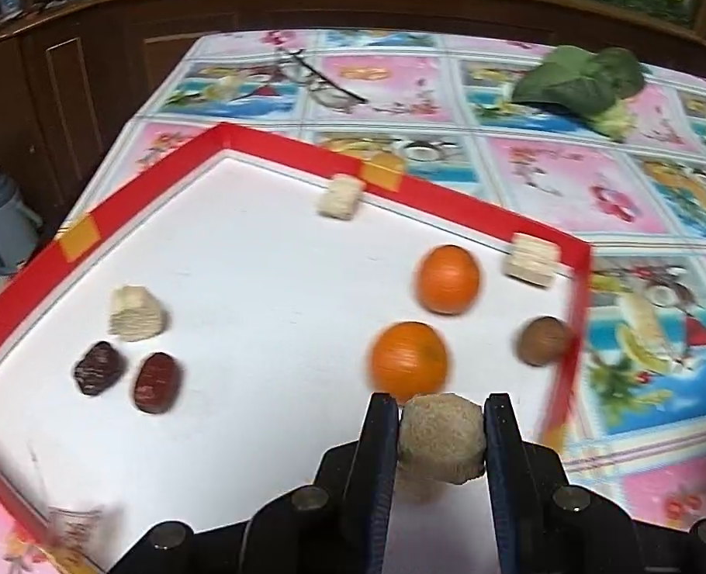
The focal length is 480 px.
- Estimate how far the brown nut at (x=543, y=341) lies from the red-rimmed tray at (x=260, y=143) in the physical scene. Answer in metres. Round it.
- 0.21 m
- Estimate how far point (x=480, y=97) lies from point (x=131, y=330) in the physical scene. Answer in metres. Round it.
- 0.37 m
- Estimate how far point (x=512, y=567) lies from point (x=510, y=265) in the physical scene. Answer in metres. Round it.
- 0.19 m
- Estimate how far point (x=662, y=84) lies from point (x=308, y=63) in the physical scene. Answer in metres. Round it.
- 0.41 m
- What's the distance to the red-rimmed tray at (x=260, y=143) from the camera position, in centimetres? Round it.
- 30 cm
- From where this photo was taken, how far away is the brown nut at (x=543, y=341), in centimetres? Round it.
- 20 cm
